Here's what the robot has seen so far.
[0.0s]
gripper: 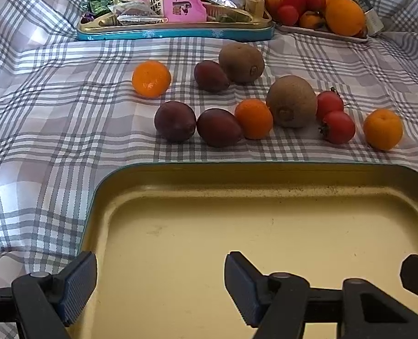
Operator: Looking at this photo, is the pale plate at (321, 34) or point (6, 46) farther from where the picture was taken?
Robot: The pale plate at (321, 34).
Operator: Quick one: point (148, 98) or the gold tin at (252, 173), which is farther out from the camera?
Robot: Point (148, 98).
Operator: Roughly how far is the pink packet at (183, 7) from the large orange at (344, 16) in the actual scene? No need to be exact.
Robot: 264mm.
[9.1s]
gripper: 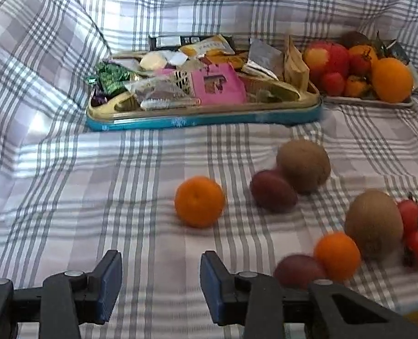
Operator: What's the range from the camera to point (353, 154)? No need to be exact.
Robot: 388mm.
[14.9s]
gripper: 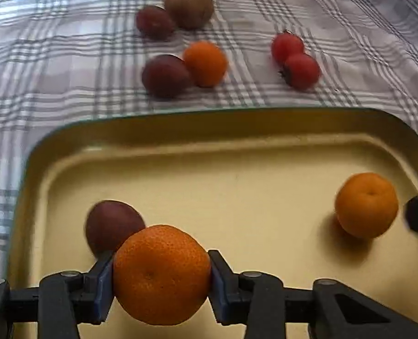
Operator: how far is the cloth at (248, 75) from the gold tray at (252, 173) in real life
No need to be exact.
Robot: 109mm.
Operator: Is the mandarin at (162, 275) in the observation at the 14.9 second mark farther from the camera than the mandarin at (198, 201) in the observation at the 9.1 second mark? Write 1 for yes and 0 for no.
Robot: 0
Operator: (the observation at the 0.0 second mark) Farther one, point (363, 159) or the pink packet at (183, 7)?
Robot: The pink packet at (183, 7).
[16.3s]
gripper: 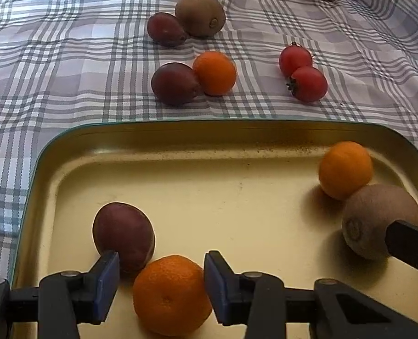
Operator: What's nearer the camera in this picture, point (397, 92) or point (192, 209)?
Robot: Point (192, 209).
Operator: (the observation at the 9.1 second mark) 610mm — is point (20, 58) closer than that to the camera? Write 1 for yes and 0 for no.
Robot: 1
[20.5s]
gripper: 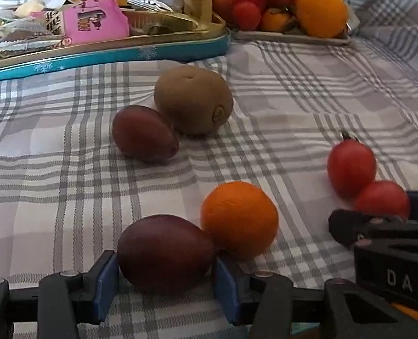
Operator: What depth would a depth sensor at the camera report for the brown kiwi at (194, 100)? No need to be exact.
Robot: 223mm.
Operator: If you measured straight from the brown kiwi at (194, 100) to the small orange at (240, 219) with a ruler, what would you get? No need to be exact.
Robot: 98mm.
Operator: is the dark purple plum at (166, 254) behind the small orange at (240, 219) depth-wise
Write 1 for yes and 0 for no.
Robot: 0
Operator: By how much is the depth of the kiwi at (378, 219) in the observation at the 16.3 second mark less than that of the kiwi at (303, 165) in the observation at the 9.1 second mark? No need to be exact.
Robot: 122mm.
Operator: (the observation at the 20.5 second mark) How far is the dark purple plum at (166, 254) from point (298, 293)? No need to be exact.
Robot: 57mm.
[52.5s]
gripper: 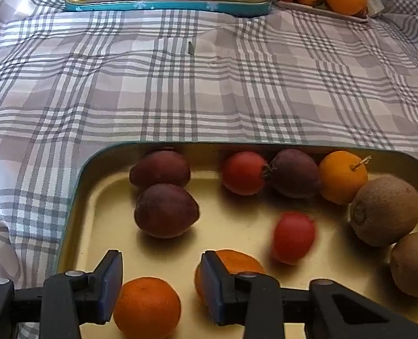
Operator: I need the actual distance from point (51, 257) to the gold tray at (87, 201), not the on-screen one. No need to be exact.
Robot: 50mm.
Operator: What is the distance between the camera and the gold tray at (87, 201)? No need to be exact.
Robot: 245mm.
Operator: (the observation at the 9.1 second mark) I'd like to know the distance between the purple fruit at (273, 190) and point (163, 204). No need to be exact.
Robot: 100mm.
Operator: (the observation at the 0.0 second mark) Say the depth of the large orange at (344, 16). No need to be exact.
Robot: 498mm.
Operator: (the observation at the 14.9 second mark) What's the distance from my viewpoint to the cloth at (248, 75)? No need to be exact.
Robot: 313mm.
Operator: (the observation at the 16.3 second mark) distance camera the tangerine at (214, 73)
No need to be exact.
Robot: 282mm.
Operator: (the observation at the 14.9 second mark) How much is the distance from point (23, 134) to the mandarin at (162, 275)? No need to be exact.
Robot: 180mm.
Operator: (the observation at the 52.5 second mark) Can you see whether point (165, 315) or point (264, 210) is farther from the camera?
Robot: Point (264, 210).
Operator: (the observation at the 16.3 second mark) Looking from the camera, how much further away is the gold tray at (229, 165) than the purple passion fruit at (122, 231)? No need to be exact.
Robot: 85mm.
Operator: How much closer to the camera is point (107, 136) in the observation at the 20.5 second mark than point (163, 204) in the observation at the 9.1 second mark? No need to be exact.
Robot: 80mm.
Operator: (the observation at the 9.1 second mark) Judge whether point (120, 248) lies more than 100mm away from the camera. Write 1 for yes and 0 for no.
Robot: 1
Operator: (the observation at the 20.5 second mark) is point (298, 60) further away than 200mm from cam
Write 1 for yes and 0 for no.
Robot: 1
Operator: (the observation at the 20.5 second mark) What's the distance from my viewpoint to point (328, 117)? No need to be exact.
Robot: 276mm.
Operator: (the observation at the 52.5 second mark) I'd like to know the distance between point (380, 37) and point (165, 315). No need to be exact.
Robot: 531mm.
